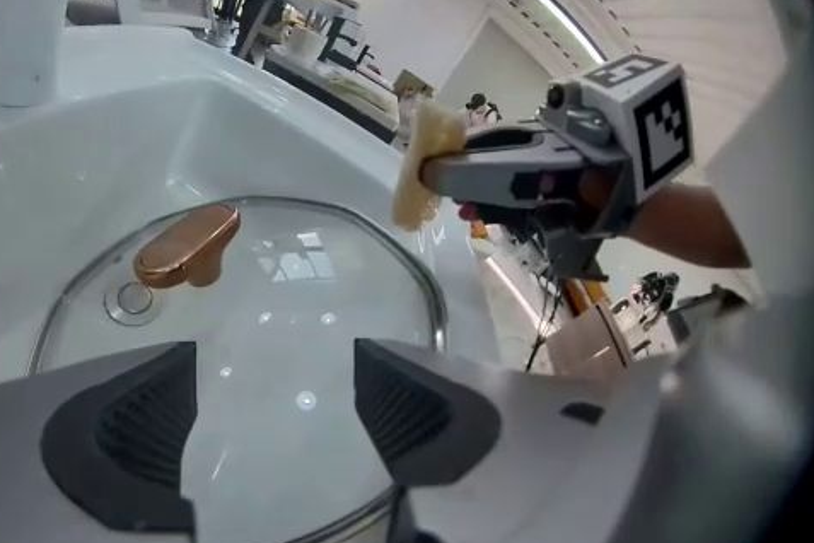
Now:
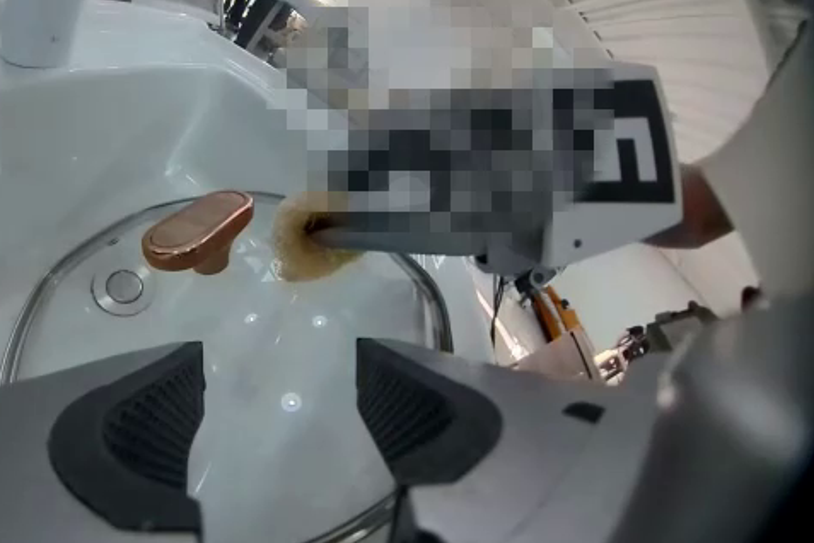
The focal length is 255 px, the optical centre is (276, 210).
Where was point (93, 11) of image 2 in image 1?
[77, 40]
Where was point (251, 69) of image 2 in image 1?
[241, 75]
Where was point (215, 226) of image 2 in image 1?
[200, 242]
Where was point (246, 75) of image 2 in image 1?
[236, 83]
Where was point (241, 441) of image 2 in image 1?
[253, 439]
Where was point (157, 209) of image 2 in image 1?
[158, 222]
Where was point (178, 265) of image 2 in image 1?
[168, 282]
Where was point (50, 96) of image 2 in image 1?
[43, 131]
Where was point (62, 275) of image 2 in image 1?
[74, 294]
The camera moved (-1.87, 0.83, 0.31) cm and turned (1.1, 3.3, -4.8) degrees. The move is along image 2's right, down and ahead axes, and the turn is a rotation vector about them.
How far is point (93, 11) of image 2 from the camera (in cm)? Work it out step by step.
Same point in image 1: (77, 40)
Lens distortion: too large to triangulate
Depth by eye: about 17.9 cm
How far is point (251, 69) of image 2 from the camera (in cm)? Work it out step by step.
Same point in image 1: (241, 75)
Lens distortion: too large to triangulate
Depth by eye: about 31.3 cm
